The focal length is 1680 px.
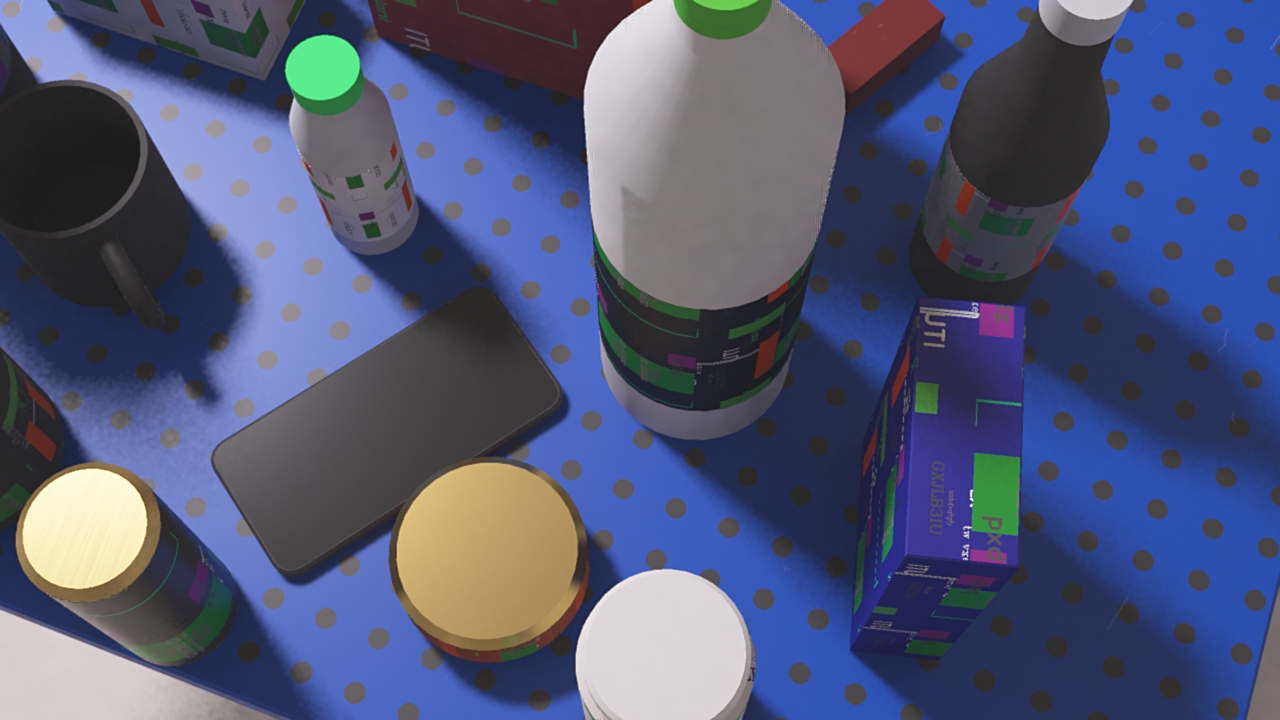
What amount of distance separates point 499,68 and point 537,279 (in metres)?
0.113

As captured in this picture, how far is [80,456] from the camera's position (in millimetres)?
764

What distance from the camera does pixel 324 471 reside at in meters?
0.752

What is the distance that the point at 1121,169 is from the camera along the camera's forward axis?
0.814 m

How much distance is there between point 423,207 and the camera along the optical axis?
0.808 m

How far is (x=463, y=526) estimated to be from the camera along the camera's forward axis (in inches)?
28.17

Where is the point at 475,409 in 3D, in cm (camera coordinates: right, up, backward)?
(-7.5, -2.3, -76.3)

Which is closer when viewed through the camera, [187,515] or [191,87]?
[187,515]

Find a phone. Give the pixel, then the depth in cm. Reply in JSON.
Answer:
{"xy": [384, 429], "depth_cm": 75.9}

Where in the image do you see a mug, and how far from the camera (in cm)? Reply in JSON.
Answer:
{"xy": [76, 182], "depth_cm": 80.9}

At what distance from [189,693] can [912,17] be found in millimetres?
875

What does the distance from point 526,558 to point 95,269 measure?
236 mm

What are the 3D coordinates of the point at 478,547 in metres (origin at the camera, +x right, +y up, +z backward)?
(-0.069, -0.080, -0.712)

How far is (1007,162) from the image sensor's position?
2.150 ft

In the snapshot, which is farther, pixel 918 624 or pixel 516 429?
pixel 516 429

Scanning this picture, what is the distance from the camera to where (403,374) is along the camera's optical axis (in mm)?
769

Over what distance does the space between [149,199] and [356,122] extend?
0.112m

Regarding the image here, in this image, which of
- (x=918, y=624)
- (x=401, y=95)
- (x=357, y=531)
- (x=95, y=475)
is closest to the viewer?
(x=95, y=475)

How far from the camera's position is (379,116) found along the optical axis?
70.9 centimetres
